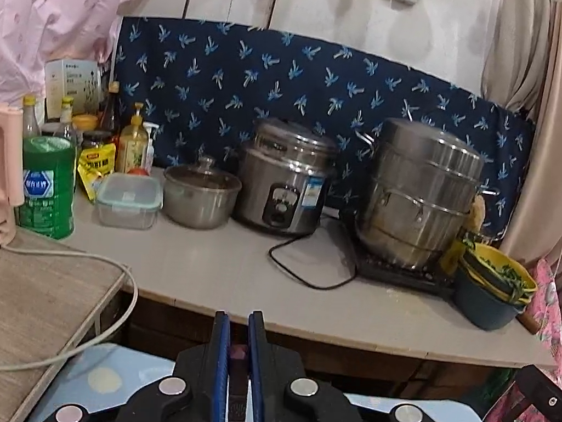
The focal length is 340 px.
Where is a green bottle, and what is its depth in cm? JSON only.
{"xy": [50, 157], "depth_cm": 51.8}
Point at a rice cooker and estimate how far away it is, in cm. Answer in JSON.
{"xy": [287, 164], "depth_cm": 75.2}
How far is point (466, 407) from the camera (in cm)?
44.3
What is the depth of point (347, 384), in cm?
75.3
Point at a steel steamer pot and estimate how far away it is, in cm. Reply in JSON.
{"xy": [421, 192], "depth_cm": 63.9}
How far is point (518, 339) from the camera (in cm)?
61.9
